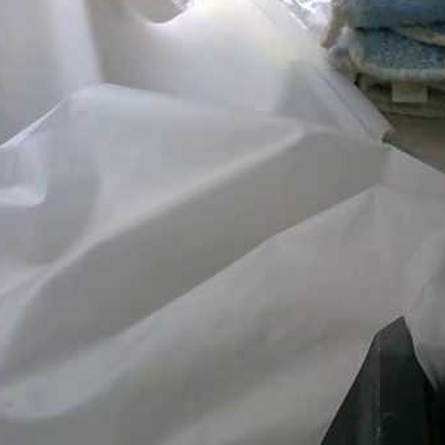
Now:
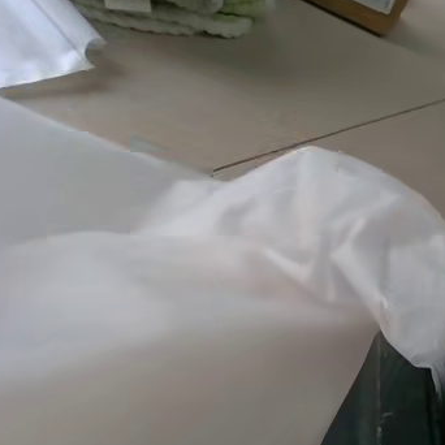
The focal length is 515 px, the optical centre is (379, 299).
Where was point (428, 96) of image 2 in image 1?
out of view
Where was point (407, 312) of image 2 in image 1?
moved
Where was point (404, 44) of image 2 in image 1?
out of view
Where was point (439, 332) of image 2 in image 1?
moved
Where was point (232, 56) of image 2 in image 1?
out of view
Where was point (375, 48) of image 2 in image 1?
out of view
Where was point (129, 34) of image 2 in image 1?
[406, 120]
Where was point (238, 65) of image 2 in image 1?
out of view
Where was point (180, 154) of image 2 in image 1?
out of view
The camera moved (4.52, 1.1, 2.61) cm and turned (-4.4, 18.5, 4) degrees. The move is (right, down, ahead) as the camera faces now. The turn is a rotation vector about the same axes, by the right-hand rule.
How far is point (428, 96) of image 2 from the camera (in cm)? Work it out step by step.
Same point in image 1: out of view, so can't triangulate
Depth by eye ≈ 38.7 cm
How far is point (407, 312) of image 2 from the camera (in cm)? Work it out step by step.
Same point in image 1: it moved, so can't triangulate
Depth by eye ≈ 7.7 cm
